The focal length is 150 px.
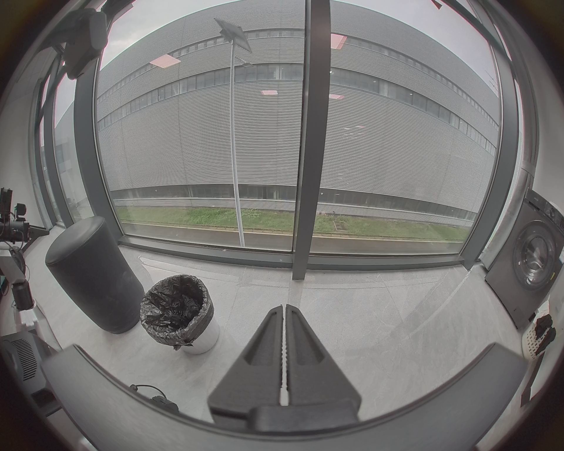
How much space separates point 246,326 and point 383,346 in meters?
0.567

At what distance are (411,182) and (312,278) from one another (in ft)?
2.353

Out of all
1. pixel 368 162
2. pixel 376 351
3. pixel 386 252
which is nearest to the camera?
pixel 376 351

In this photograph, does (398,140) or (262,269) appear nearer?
(398,140)

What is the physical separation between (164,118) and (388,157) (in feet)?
3.610

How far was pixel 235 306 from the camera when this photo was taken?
0.613 meters

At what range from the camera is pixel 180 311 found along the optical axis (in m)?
0.469

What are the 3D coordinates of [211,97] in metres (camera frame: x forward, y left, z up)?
(0.511, 0.305, 0.569)

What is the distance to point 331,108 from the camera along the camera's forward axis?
19.60 inches

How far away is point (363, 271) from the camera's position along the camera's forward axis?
2.620 feet

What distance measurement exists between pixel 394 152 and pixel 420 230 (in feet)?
1.713

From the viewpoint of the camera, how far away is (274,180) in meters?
0.685

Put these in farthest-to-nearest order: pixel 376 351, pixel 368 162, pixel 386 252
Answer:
pixel 386 252 > pixel 368 162 > pixel 376 351

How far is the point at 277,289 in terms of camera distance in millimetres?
702

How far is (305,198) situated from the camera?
0.548 m

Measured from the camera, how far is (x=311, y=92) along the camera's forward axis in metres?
0.375

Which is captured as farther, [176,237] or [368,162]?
[176,237]

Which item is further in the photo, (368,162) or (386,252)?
(386,252)

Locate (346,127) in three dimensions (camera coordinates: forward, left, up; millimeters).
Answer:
(530, -271, 407)

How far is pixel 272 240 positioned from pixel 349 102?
0.757m

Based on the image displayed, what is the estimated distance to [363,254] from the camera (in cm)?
84.3

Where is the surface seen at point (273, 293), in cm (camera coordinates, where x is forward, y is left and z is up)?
(68.3, 3.5, -31.7)

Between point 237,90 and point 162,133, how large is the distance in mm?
457
